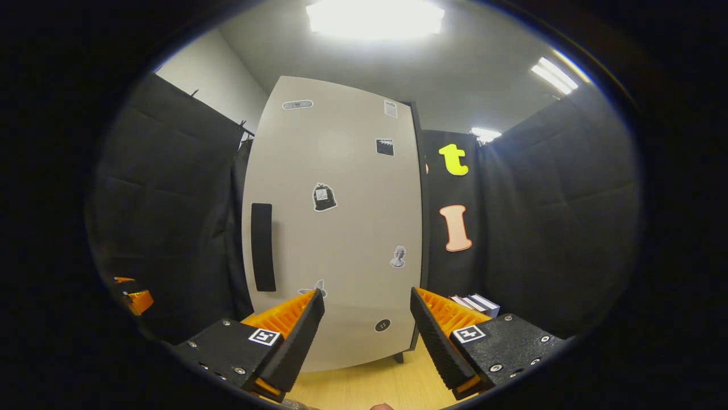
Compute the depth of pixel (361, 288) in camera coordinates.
Estimated at 32.0 centimetres.
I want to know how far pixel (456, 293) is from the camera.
Somewhere near 84.0 centimetres.
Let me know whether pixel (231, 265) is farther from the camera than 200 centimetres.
No.
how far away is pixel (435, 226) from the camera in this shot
The depth is 94.8 centimetres.
